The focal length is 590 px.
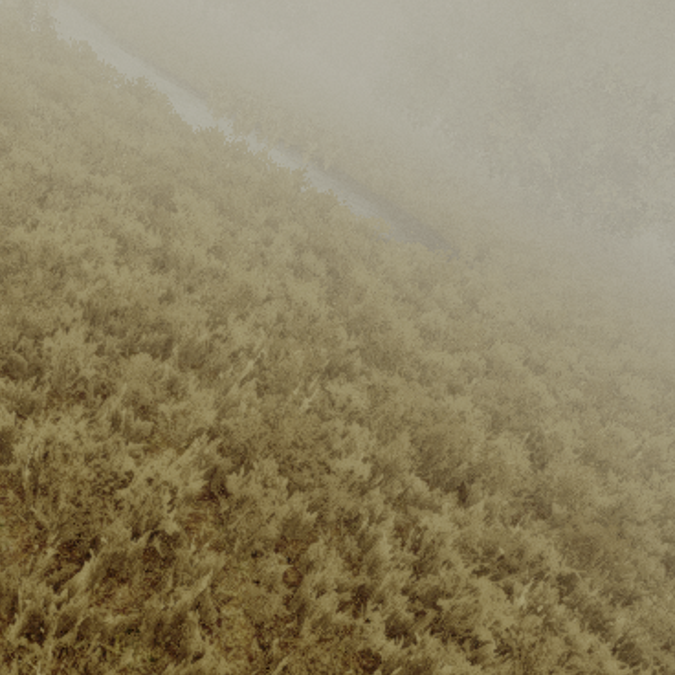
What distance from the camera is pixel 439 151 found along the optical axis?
1353 inches

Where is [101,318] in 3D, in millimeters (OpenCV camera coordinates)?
(-2188, -174, 5223)

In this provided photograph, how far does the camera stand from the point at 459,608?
13.7 ft

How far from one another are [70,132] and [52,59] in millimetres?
5494

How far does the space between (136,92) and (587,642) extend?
42.7 feet

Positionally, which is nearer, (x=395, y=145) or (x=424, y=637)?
(x=424, y=637)

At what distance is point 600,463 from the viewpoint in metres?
7.68

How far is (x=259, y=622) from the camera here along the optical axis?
11.9ft

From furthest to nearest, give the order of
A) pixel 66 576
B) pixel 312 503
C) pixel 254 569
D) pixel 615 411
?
pixel 615 411 → pixel 312 503 → pixel 254 569 → pixel 66 576

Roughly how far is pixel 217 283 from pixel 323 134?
1375cm

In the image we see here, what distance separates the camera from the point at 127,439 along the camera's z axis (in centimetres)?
443

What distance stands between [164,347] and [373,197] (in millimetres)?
12820

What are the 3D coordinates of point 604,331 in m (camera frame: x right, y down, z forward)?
(5.81, -0.12, 13.66)

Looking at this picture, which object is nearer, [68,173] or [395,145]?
[68,173]

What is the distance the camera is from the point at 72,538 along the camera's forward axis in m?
3.39

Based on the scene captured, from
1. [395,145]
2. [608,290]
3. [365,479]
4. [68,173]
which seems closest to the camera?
[365,479]

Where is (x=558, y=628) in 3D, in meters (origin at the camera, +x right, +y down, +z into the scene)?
(1.75, 2.35, 4.87)

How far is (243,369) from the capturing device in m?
5.77

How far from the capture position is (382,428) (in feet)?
19.7

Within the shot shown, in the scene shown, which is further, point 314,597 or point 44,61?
point 44,61

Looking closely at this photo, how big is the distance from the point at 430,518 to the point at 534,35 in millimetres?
24766

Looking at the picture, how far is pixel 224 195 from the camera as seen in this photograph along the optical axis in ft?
30.4

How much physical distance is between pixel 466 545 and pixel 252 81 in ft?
75.0
